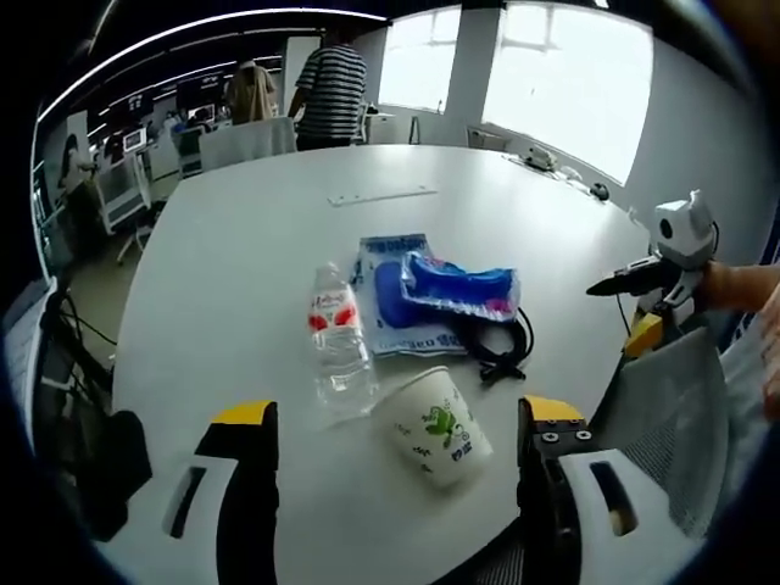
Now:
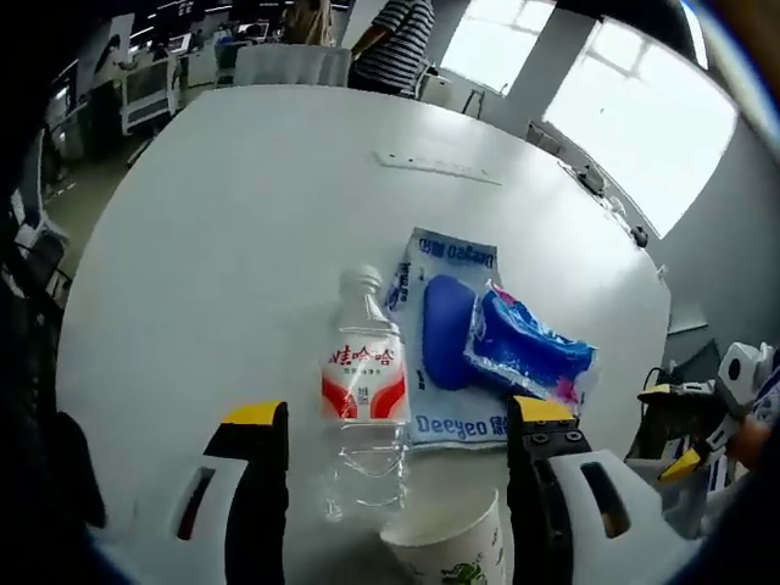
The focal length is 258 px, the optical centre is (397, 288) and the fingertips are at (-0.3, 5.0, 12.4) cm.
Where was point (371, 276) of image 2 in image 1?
[331, 266]
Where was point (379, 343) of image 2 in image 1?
[337, 291]
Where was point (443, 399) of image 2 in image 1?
[398, 332]
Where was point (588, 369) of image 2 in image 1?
[512, 286]
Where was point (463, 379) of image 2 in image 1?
[411, 317]
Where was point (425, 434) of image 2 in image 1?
[384, 349]
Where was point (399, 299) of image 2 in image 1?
[357, 282]
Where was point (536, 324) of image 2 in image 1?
[464, 272]
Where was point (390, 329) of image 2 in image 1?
[344, 285]
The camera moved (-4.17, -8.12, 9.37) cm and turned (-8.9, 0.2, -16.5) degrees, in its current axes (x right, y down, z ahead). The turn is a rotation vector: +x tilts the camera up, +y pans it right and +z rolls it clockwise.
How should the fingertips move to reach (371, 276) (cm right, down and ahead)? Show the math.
In image 1: (331, 266)
Lens distortion: small
With the camera's turn undone = (331, 266) rotated by (8.9, -0.2, 16.5) degrees = (343, 206)
Shift in y = 206 - 276 = -70 px
Pixels from centre = 206 - 288 = -82 px
Depth = (focal length * move down - pixels from centre * move ahead) / shift = (258 * (-8.12) - (-82) * 9.37) / (-70) = (-2094.96 - (-768.34)) / (-70) = -1326.62 / (-70) = 19.0 cm
Right of the camera = (x - centre x) * depth / focal length = (371 - 397) * 19.0 / 258 = -1.9 cm
Down from the camera = (y - centre y) * depth / focal length = (276 - 288) * 19.0 / 258 = -0.9 cm
From the fingertips = (right, down, depth) - fingertips = (-1.9, -0.9, 19.0) - (-0.3, 5.0, 12.4) = (-1.6, -5.9, 6.6) cm
Between the fingers? no
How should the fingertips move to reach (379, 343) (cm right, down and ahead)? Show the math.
In image 1: (337, 291)
Lens distortion: small
With the camera's turn undone = (337, 291) rotated by (8.9, -0.2, 16.5) degrees = (343, 234)
Shift in y = 234 - 343 = -109 px
Pixels from centre = 234 - 288 = -54 px
Depth = (focal length * move down - pixels from centre * move ahead) / shift = (258 * (-8.12) - (-54) * 9.37) / (-109) = (-2094.96 - (-505.98)) / (-109) = -1588.98 / (-109) = 14.6 cm
Right of the camera = (x - centre x) * depth / focal length = (379 - 397) * 14.6 / 258 = -1.0 cm
Down from the camera = (y - centre y) * depth / focal length = (343 - 288) * 14.6 / 258 = 3.1 cm
From the fingertips = (right, down, depth) - fingertips = (-1.0, 3.1, 14.6) - (-0.3, 5.0, 12.4) = (-0.7, -1.9, 2.2) cm
Between the fingers? no
